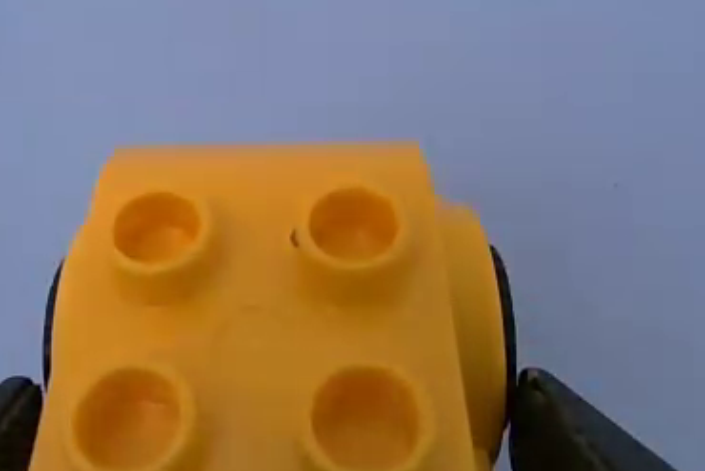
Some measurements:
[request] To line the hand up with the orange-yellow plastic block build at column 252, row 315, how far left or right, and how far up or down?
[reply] 0.1 inches left; 1.0 inches up
